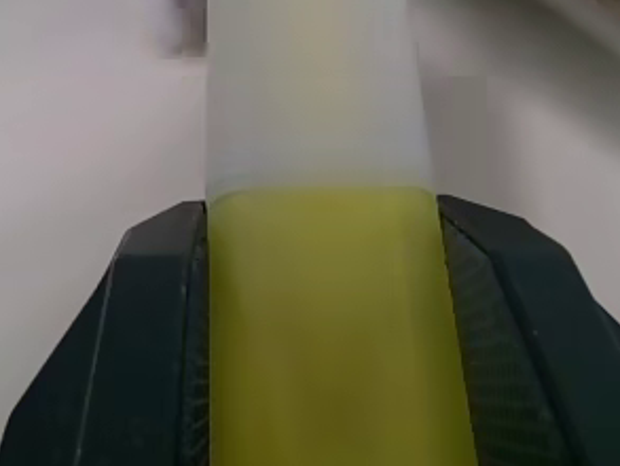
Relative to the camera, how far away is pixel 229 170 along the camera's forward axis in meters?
0.091

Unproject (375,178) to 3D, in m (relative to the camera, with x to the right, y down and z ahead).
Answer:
(0.007, -0.006, 0.090)

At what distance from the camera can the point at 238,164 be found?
0.092 m

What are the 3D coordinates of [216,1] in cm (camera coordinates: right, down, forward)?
(-1.2, -3.0, 10.5)

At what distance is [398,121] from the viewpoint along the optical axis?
3.74 inches

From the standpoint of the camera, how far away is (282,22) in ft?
0.333

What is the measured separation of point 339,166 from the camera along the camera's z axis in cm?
9.1

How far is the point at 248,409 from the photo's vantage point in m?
0.079

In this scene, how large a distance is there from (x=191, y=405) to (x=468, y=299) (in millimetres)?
30

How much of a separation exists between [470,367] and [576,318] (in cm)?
1.3

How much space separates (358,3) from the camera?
0.339 feet

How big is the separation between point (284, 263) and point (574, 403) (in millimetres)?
31

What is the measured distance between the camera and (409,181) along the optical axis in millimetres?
91

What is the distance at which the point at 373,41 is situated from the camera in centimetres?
10.1

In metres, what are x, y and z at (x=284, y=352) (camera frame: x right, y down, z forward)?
(-0.003, 0.011, 0.081)

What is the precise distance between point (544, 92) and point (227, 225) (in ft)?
0.370
